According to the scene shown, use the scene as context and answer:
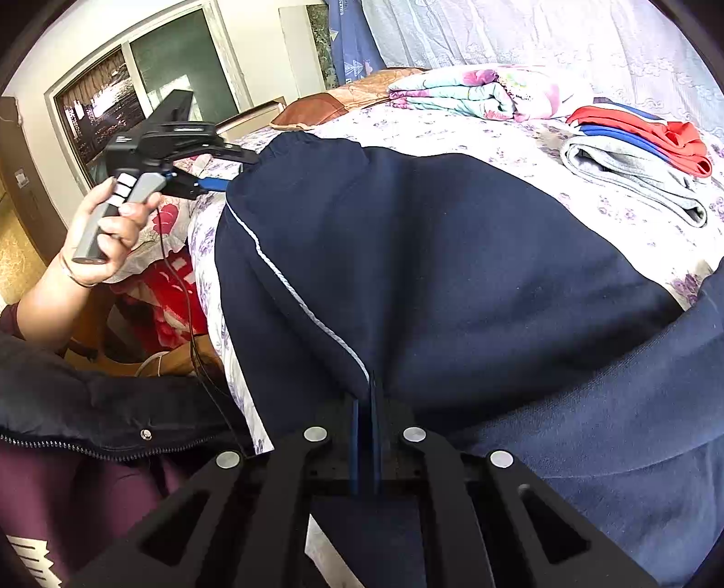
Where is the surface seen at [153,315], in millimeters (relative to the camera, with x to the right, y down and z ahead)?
(-557, 50, 600)

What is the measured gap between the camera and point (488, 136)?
342 mm

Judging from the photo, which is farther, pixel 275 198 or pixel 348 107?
pixel 348 107

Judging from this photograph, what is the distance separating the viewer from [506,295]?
0.431ft

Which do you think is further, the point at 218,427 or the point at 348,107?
the point at 348,107

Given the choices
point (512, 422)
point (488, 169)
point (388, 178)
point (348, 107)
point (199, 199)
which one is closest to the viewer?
point (512, 422)

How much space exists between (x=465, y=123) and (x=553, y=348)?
46.0cm

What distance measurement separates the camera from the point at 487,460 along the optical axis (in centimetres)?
6.1

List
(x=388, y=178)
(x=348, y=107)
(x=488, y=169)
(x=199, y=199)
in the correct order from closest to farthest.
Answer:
(x=488, y=169) < (x=388, y=178) < (x=199, y=199) < (x=348, y=107)

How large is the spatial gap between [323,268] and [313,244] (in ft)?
0.090

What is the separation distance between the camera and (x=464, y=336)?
0.124 m

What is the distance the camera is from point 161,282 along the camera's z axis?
0.531 metres

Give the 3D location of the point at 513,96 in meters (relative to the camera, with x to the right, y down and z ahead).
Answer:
(0.274, -0.367, 0.364)

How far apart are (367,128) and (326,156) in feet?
1.056

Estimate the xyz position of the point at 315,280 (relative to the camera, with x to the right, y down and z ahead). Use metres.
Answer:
(-0.027, -0.008, 0.165)

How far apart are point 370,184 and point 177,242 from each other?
43.9 centimetres

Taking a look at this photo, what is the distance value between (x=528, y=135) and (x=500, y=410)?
44.9 cm

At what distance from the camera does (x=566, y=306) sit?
0.122 m

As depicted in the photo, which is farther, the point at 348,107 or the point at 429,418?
the point at 348,107

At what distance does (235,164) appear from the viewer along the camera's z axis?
550 millimetres

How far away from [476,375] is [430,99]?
0.671 meters

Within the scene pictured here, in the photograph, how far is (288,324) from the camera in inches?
6.14

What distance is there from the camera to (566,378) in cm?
10.2
